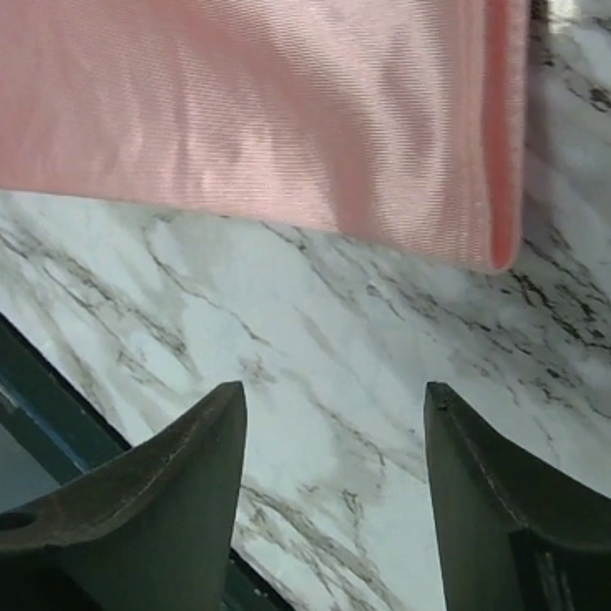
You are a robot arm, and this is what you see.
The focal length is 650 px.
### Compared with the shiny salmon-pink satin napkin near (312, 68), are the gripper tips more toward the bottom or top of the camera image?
Bottom.

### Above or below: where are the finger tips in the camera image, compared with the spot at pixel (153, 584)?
Above.

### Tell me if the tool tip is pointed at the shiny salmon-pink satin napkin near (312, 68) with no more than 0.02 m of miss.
No.

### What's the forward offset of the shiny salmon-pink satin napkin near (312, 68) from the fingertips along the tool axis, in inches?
Approx. 2.0 in.

